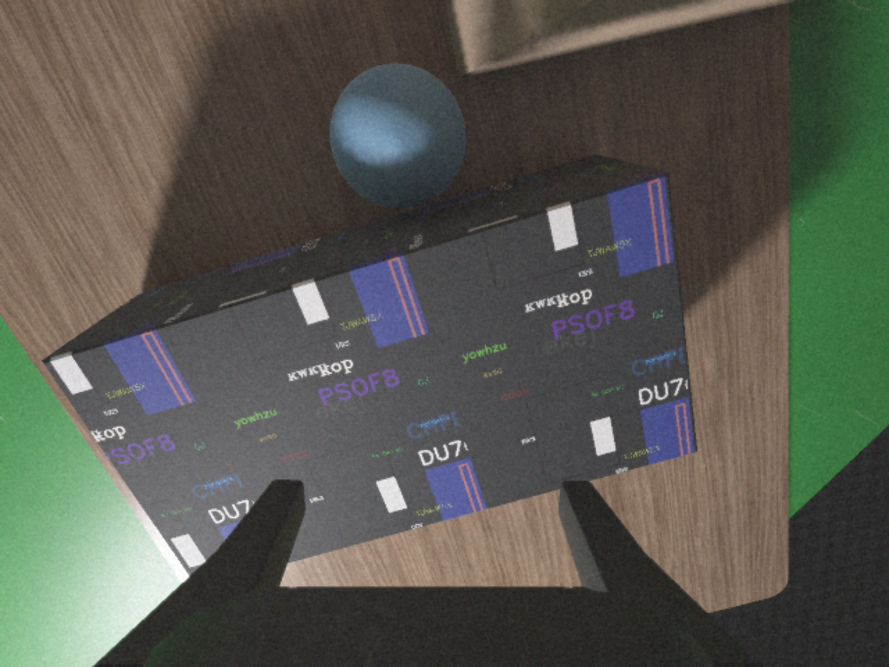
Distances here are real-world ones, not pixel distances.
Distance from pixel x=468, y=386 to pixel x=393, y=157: 6.6 centimeters
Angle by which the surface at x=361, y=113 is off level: 36 degrees
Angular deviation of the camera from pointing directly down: 24 degrees
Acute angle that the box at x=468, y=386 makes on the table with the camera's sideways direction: 16 degrees
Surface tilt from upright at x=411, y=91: 48 degrees
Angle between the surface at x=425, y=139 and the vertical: 67 degrees
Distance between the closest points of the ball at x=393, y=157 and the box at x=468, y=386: 0.4 centimeters
